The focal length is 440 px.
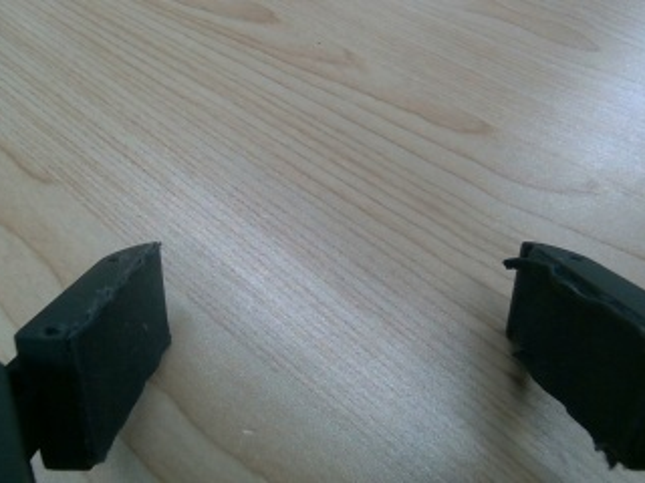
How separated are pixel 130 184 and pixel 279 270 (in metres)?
0.05

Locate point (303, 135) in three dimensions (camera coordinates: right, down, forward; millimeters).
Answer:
(-6, -32, 130)

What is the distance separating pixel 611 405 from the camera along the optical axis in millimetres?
68

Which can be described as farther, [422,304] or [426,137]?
[426,137]

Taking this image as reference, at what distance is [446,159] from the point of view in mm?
128

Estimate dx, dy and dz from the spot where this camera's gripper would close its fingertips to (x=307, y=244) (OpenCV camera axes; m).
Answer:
(-0.007, -0.006, 0.000)

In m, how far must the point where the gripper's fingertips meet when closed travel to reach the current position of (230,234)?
0.03

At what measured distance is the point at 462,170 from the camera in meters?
0.13

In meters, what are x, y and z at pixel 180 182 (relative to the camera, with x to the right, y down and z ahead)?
(-0.040, -0.017, 0.121)

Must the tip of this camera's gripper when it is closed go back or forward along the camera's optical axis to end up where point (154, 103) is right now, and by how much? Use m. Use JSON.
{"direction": "forward", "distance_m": 0.022}

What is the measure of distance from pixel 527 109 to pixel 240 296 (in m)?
0.10

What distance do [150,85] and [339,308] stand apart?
0.313 feet

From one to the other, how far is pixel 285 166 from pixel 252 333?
49 millimetres

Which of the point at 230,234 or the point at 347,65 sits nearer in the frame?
the point at 230,234

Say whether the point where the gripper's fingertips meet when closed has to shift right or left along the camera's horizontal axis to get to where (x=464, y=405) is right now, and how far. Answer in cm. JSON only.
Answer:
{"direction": "right", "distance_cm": 2.7}

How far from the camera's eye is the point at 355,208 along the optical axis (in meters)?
0.12

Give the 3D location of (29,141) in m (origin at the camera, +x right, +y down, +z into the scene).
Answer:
(-0.088, -0.030, 0.126)

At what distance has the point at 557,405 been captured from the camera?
0.10 m

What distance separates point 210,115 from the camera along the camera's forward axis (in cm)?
13.3

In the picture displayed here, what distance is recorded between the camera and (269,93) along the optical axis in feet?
0.46

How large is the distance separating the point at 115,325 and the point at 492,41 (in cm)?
15.2

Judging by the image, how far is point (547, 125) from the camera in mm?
136

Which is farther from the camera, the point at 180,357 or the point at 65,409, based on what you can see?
the point at 180,357

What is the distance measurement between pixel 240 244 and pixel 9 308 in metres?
0.06

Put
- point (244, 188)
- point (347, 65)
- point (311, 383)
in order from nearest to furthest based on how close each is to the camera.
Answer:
1. point (311, 383)
2. point (244, 188)
3. point (347, 65)

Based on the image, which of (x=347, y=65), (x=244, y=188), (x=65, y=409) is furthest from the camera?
(x=347, y=65)

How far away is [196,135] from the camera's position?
0.13 metres
